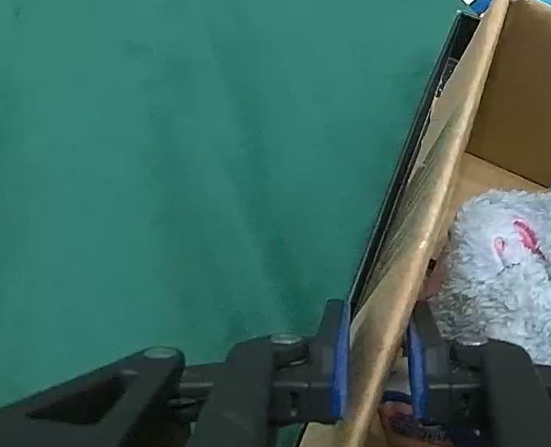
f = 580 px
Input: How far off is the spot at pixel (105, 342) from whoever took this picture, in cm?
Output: 22.5cm
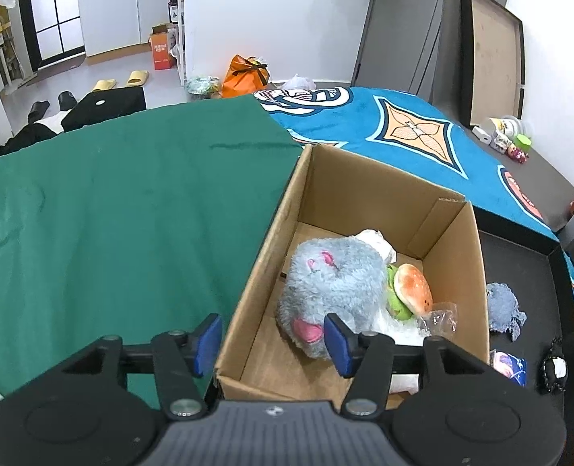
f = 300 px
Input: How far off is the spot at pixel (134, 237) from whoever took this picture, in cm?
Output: 28.3cm
